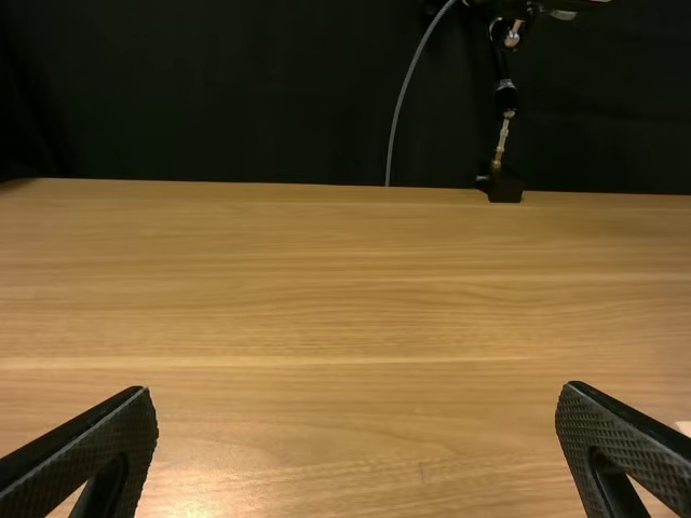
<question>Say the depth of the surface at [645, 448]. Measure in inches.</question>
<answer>approx. 2.4 in</answer>
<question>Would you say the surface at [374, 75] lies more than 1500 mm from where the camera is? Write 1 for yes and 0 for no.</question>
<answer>0</answer>
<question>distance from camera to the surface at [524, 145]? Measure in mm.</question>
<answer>approx. 683 mm</answer>
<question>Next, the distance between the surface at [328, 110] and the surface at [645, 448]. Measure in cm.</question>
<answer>approx. 61.5 cm</answer>
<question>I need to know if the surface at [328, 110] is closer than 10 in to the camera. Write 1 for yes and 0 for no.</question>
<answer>0</answer>
